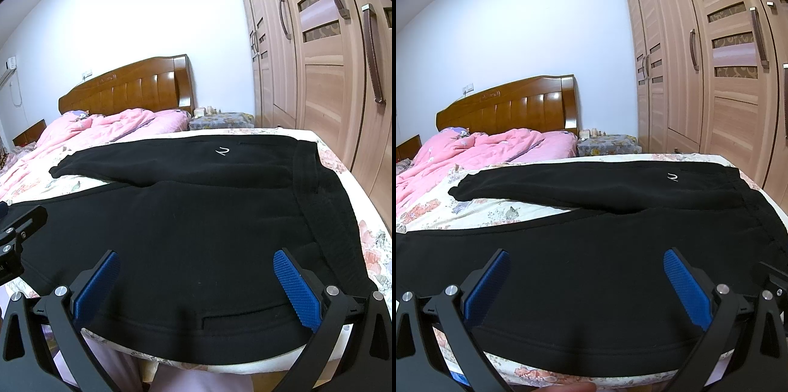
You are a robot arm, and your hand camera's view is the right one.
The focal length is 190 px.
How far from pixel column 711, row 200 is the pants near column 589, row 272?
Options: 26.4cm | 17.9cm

26.4cm

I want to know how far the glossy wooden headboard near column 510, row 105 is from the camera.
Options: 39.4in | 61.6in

61.6in

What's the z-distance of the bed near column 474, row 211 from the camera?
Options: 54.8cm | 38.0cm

38.0cm

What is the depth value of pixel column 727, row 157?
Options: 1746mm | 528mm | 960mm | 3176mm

528mm

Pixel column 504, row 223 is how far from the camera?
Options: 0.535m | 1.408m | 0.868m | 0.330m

0.330m

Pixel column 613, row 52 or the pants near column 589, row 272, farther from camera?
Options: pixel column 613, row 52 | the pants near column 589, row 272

pixel column 613, row 52

